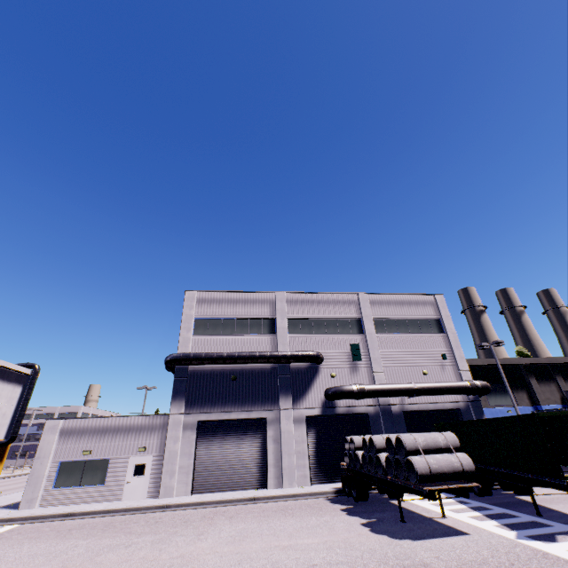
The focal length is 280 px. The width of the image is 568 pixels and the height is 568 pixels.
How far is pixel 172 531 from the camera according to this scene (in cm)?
1220

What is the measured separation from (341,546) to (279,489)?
429 inches

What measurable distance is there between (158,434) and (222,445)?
4.53 m

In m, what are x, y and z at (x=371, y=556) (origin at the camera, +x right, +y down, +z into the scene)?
(2.65, 8.26, 8.62)

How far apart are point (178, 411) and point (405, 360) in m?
18.9

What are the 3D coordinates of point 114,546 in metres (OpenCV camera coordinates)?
(-6.43, 9.93, 10.75)

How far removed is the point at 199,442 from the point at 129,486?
4768 millimetres

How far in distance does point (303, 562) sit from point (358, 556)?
5.45 ft

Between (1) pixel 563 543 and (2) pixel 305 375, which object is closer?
(1) pixel 563 543

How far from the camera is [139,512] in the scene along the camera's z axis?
15.6 m

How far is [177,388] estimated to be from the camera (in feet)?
70.0

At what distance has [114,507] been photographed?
16.3m

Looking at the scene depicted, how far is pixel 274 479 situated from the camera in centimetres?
1956

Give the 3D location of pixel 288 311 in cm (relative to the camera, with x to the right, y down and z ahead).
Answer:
(44, 253, 2572)

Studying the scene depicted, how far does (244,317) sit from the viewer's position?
81.8 feet

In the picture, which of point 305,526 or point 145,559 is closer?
point 145,559

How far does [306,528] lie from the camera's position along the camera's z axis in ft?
37.9

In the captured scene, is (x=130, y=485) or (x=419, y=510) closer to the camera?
(x=419, y=510)

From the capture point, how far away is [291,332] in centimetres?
2495

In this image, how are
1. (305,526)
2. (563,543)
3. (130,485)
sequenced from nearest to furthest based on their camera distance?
(563,543) → (305,526) → (130,485)

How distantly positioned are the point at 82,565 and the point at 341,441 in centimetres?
1668

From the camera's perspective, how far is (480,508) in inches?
508

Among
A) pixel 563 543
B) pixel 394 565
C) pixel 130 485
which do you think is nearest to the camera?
pixel 394 565
